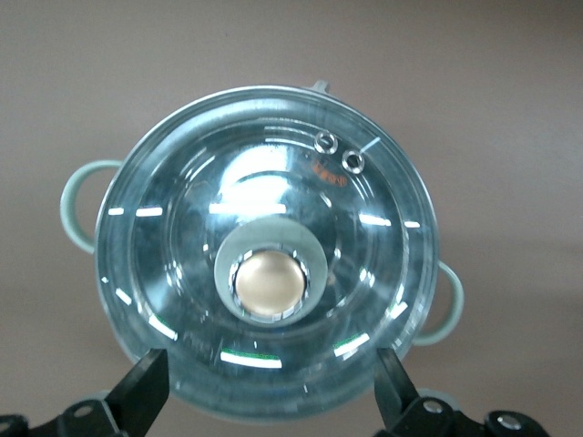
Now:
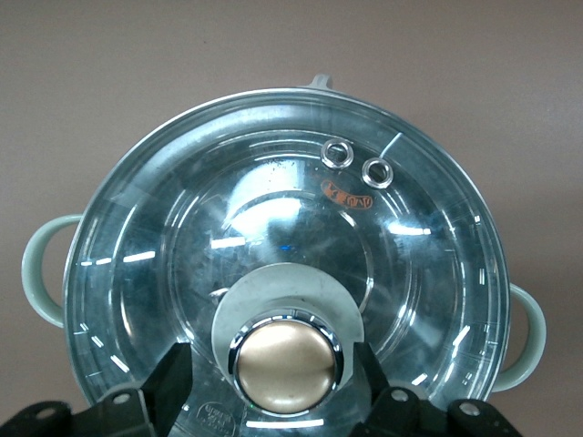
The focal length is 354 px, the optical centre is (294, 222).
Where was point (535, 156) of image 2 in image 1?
[484, 174]
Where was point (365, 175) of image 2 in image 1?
[344, 161]
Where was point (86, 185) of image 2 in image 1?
[105, 141]
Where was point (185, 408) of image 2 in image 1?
[175, 334]
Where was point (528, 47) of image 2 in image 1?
[491, 85]
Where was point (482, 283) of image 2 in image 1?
[419, 257]
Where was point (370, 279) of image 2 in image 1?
[337, 250]
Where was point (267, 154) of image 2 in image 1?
[267, 137]
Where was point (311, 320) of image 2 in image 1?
[292, 255]
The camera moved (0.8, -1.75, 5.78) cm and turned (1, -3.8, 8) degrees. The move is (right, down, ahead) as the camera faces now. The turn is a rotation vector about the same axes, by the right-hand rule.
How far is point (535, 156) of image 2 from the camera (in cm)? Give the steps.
Match in image 1: (484, 174)
Lens distortion: small
With the camera's turn undone = (484, 174) rotated by (-1, 3.8, -8) degrees = (506, 150)
Parallax in x = 506 - 535 = -29 px
Pixels from centre = 506 - 294 = 212 px
Depth = (focal length * move right - pixels from centre * move ahead) / parallax = (354 * 0.8 - 212 * 5.78) / (-29) = (283.2 - 1225.36) / (-29) = -942.16 / (-29) = 32.5 cm
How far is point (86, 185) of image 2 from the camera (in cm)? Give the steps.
Match in image 1: (105, 141)
Lens distortion: small
With the camera's turn undone = (105, 141) rotated by (-1, 3.8, -8) degrees = (126, 174)
Parallax in x = 126 - 86 = 40 px
Pixels from centre = 126 - 294 = -168 px
Depth = (focal length * move right - pixels from centre * move ahead) / parallax = (354 * 0.8 - (-168) * 5.78) / 40 = (283.2 - (-971.04)) / 40 = 1254.24 / 40 = 31.4 cm
